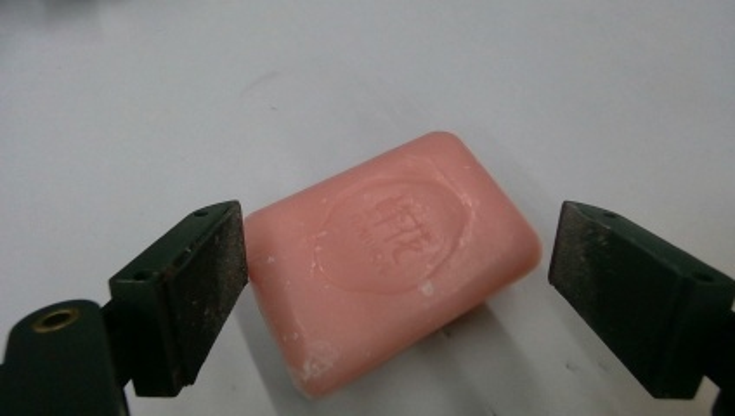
| camera-to-soap bar near x=392, y=260 distance (centimeters) | 10.1 |
| the point at x=266, y=316 z-depth (centimeters) | 9.0 |
| the point at x=354, y=130 depth from viewpoint (centimeters) | 15.8 |
| depth reading for the point at x=354, y=273 (centimeters) | 9.9 |
| the point at x=493, y=49 to the point at x=233, y=130 dist (centimeters) | 12.7 |
| the point at x=461, y=21 depth value (centimeters) | 19.0 |
| real distance the point at x=354, y=273 to the soap bar near x=392, y=260 (centimeters) | 1.1 |
